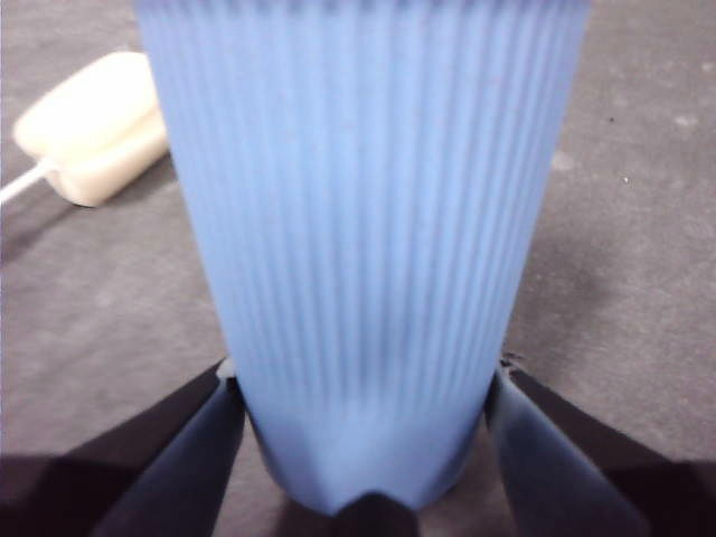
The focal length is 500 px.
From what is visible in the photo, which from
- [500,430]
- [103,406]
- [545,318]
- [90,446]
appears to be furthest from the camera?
[545,318]

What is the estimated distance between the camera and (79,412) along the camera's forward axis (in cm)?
16.8

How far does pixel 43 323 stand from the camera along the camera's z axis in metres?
0.197

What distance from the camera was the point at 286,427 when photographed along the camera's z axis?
0.324ft

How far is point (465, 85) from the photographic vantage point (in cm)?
6.0

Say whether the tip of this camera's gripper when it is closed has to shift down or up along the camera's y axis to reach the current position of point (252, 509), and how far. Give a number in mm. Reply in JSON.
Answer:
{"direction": "down", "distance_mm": 43}

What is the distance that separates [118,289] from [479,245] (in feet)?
0.592

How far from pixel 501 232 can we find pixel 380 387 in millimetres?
33

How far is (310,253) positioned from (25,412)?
0.499ft

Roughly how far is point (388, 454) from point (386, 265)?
45mm

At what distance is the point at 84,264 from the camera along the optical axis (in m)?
0.222

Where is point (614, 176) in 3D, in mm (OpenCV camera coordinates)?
(126, -46, 258)

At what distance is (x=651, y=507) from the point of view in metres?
0.068

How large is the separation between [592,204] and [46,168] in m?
0.257

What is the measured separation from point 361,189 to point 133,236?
20.2 centimetres

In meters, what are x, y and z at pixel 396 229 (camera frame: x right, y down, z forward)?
(0.004, -0.005, 0.069)

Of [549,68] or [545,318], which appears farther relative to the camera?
[545,318]

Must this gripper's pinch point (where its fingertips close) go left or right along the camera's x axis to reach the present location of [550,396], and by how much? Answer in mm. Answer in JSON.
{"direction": "right", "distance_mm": 38}

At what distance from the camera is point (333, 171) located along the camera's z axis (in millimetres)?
64

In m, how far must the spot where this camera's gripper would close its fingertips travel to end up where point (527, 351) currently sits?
0.073

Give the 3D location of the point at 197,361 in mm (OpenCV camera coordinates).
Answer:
(-61, 34, 181)

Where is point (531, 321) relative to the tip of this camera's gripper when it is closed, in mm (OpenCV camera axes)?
(62, -5, 56)

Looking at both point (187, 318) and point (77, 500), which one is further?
point (187, 318)

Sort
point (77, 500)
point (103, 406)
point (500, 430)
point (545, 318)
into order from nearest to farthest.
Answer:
point (77, 500), point (500, 430), point (103, 406), point (545, 318)

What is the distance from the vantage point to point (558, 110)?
73mm

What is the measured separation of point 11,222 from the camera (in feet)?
0.812

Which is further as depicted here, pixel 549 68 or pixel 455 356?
pixel 455 356
